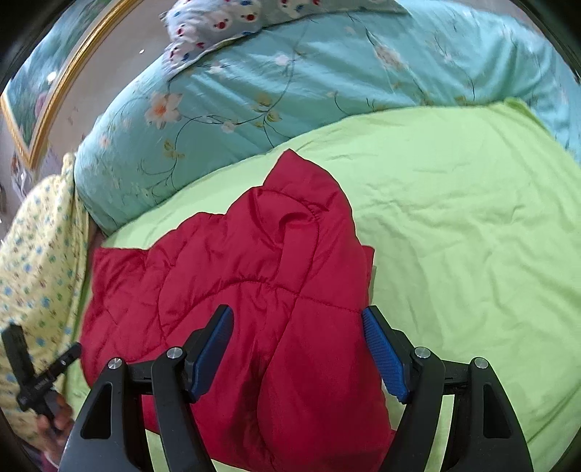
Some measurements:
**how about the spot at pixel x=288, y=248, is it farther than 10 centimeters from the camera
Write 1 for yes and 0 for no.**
1

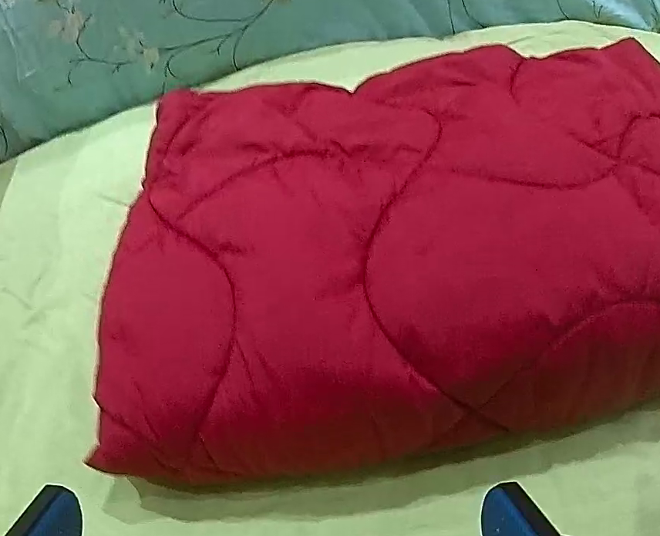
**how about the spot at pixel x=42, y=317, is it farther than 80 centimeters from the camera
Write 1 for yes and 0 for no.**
0

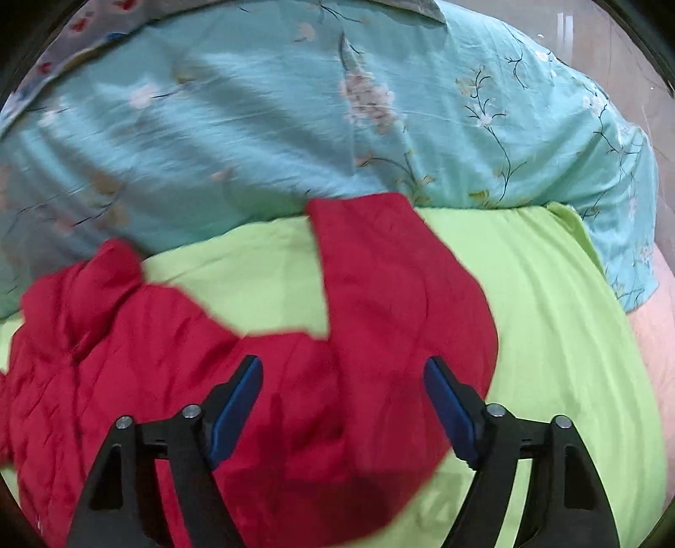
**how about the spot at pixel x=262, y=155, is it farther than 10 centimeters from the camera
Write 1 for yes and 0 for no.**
1

